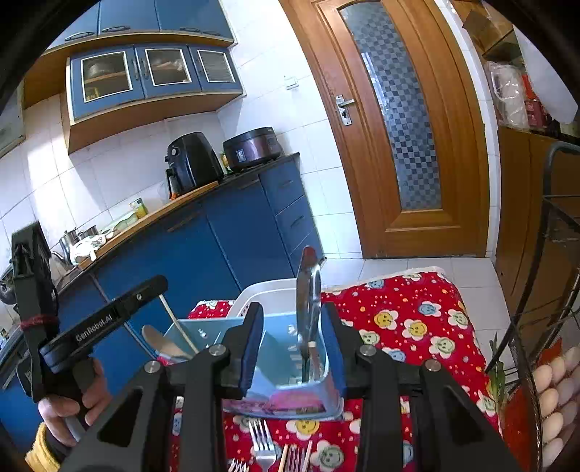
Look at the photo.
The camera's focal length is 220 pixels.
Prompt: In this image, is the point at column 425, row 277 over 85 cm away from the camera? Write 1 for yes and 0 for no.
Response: 0

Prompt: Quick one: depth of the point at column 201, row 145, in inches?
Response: 36.3 in

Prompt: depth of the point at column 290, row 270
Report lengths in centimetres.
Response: 125.3 cm

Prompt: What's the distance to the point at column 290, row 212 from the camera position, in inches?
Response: 49.8 in

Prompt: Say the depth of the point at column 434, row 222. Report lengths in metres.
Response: 1.097 m

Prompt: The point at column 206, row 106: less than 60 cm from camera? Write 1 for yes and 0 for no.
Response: 0

